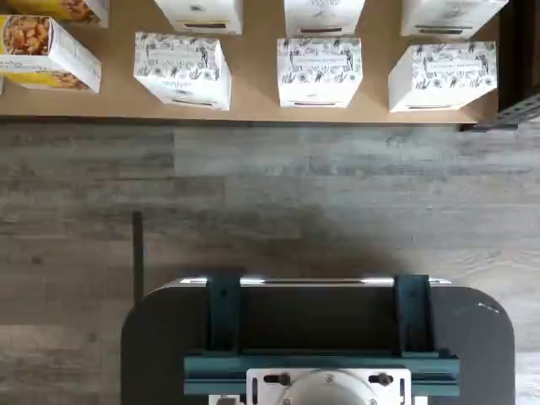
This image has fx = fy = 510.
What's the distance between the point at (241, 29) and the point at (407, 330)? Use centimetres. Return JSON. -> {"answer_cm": 58.6}
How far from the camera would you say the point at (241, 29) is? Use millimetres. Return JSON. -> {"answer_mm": 899}
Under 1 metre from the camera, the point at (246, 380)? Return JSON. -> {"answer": true}
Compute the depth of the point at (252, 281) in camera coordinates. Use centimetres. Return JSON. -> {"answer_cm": 66.3}
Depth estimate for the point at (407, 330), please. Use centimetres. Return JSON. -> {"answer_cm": 61.8}
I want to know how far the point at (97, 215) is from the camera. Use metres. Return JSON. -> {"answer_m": 0.991}
